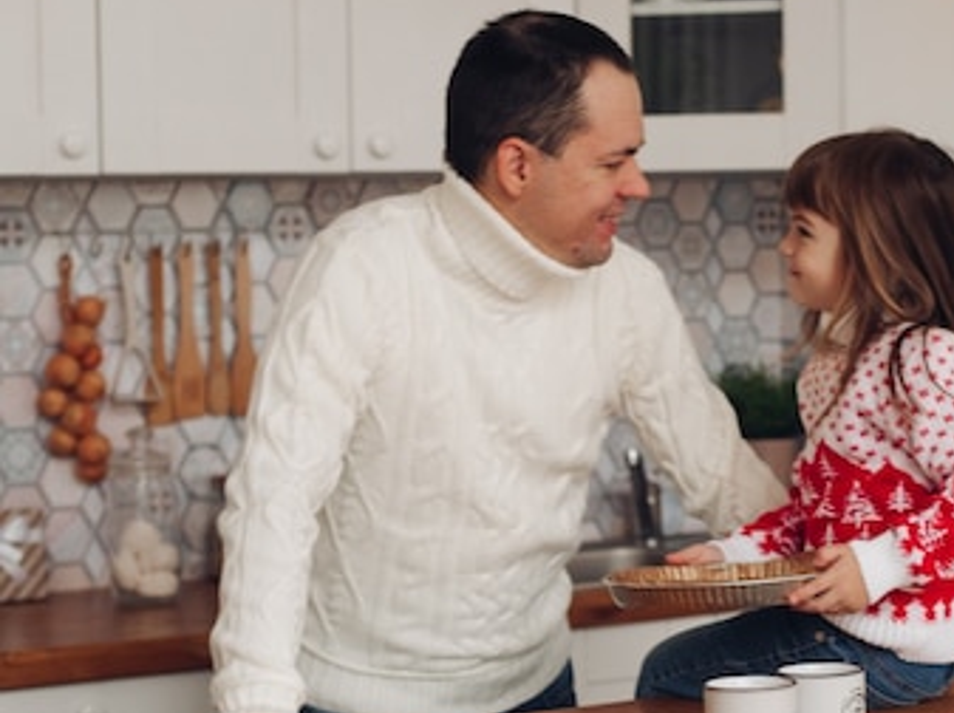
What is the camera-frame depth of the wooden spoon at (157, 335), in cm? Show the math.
Edges: (159, 245), (161, 425)
Actual size across the view: about 29.8 cm
Size in pixels = sqrt((161 - 159)^2 + (425 - 245)^2) = 180 px
Focal length: about 2360 px
Depth = focal length * actual size / size in pixels = 2360 * 29.8 / 180 = 390.7 cm
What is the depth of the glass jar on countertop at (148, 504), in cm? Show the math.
Edges: (144, 425), (142, 604)
Actual size across the view: about 28.6 cm
Size in pixels = sqrt((144 - 142)^2 + (604 - 425)^2) = 179 px
Depth = focal length * actual size / size in pixels = 2360 * 28.6 / 179 = 377.1 cm
